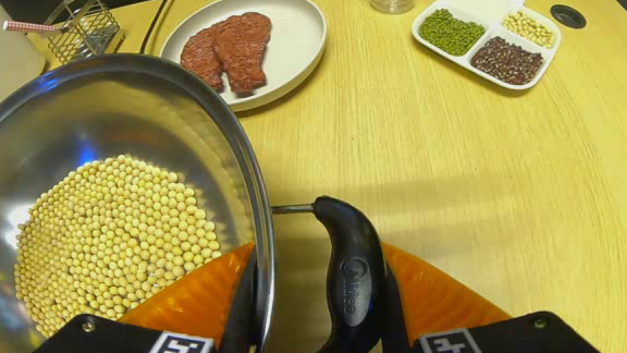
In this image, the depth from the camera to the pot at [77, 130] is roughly 0.214m.
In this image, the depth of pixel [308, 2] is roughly 0.379m.
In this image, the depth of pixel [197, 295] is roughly 0.103m.
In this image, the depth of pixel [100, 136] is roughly 0.219m.
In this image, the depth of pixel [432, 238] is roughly 0.266m.
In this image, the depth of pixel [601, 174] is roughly 0.248m.
